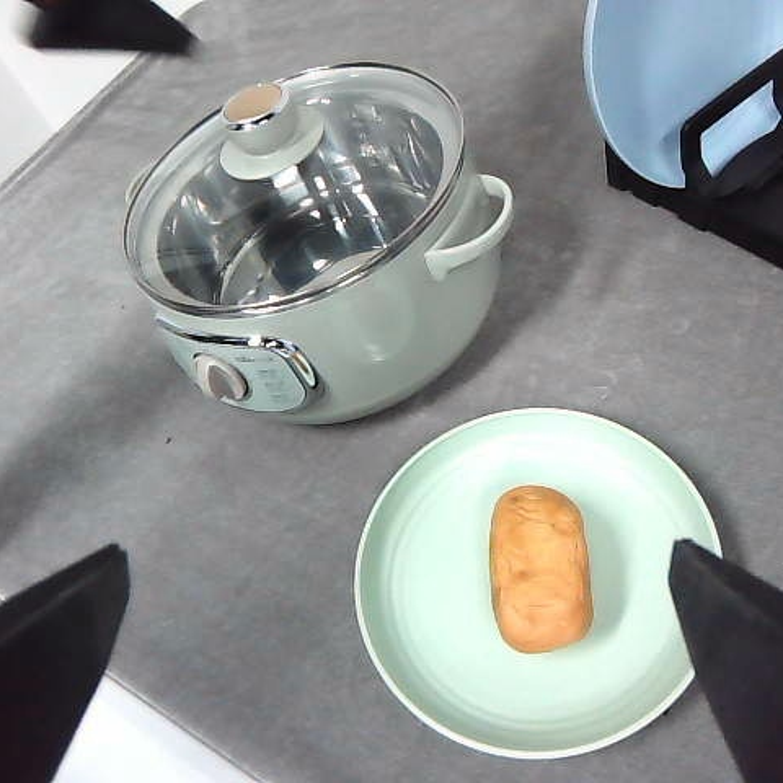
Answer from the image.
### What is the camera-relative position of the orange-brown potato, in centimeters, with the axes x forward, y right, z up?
(38.0, 7.2, -8.1)

